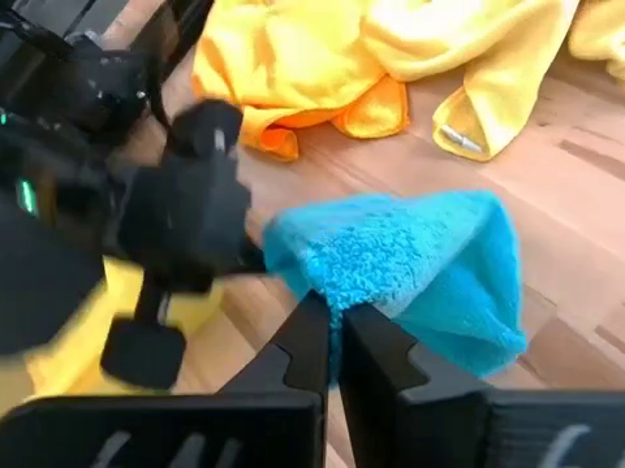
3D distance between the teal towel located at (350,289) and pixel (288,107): 31 cm
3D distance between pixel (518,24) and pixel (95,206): 29 cm
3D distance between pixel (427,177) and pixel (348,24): 17 cm
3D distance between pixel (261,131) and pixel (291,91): 5 cm
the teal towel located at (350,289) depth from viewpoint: 10 cm
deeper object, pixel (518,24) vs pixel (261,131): pixel (261,131)
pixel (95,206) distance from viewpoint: 15 cm
